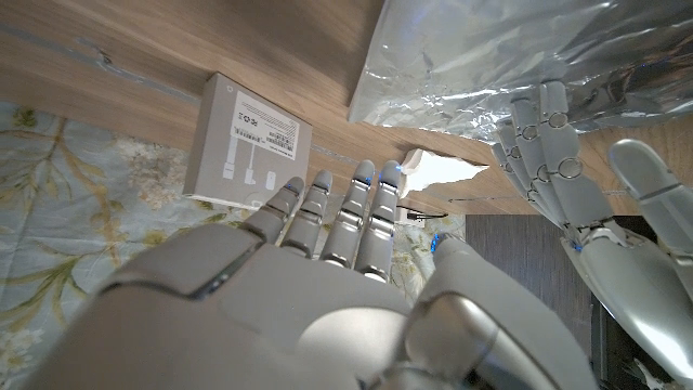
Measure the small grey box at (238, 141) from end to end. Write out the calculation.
Actual size: about 10.8 cm
Edges: (197, 133), (308, 157)
Apparent size = sqrt((308 - 197)^2 + (157 - 133)^2) = 114 px
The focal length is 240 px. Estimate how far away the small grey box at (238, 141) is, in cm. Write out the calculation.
Distance from the camera = focal length * actual size / apparent size = 240 * 10.8 / 114 = 22.7 cm
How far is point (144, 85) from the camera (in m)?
0.245
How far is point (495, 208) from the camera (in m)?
0.612
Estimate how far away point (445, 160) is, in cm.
32.0
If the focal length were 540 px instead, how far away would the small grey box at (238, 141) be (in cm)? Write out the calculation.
Distance from the camera = focal length * actual size / apparent size = 540 * 10.8 / 114 = 51.2 cm
